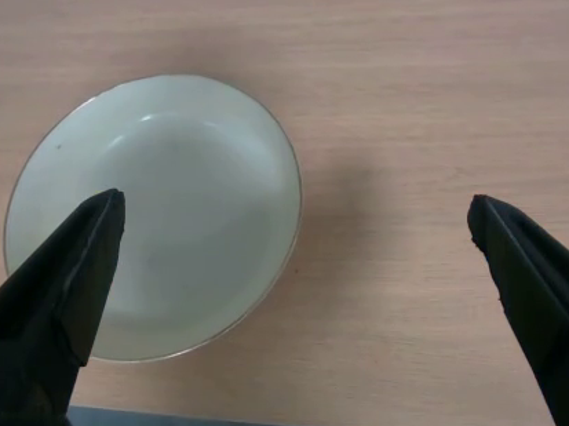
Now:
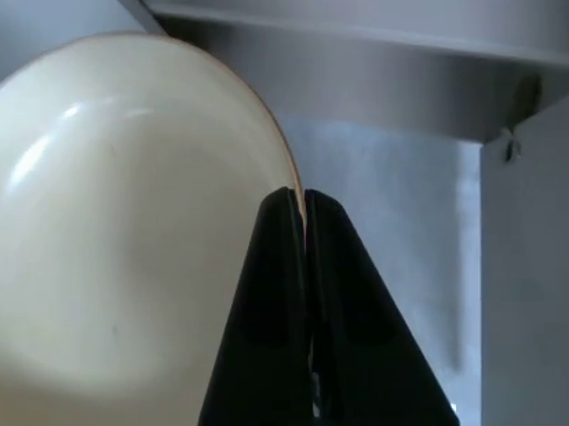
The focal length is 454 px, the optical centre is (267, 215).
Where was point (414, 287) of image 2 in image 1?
out of view
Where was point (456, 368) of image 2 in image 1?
out of view
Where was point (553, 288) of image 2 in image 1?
out of view
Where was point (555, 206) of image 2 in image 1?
out of view
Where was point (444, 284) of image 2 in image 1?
out of view
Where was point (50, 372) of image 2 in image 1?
out of view
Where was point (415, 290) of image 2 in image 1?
out of view
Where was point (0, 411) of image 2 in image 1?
out of view
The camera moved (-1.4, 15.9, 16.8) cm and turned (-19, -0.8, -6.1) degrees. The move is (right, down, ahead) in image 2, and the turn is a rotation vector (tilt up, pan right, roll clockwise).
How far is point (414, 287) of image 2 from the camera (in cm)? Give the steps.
In image 1: out of view, so can't triangulate
Estimated depth ≈ 75.4 cm
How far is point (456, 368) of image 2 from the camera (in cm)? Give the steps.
In image 1: out of view, so can't triangulate
Estimated depth ≈ 74.1 cm
